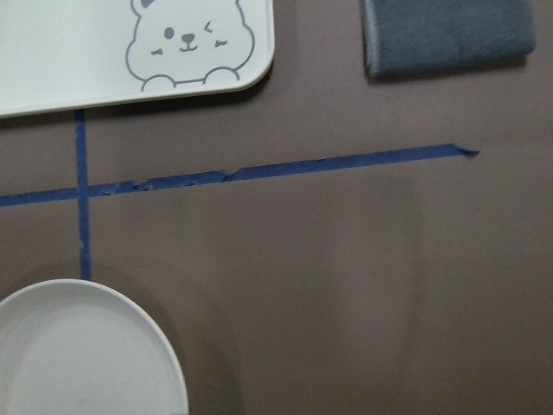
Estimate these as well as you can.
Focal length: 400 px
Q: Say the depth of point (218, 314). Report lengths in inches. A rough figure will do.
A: roughly 13 inches
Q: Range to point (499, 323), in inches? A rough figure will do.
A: roughly 11 inches
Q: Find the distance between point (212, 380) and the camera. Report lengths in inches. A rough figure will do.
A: roughly 12 inches
